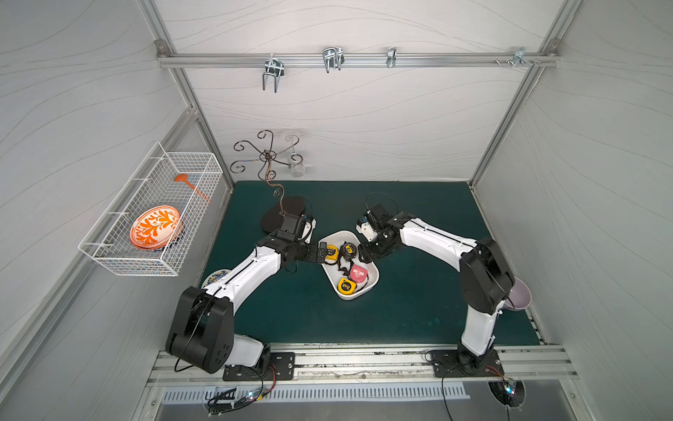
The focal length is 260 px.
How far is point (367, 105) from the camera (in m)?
0.971
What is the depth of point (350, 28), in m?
0.778
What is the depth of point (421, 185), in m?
1.271
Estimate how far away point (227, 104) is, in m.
0.957
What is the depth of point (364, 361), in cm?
76.1
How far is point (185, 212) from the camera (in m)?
0.623
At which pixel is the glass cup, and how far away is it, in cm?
(296, 168), 102.7 cm
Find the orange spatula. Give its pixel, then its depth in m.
(183, 178), 0.795 m
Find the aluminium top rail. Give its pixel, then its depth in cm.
(327, 60), 77.6 cm
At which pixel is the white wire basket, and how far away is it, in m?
(152, 225), 0.646 m
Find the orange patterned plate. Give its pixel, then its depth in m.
(153, 229), 0.645 m
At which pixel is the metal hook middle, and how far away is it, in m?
(333, 57), 0.782 m
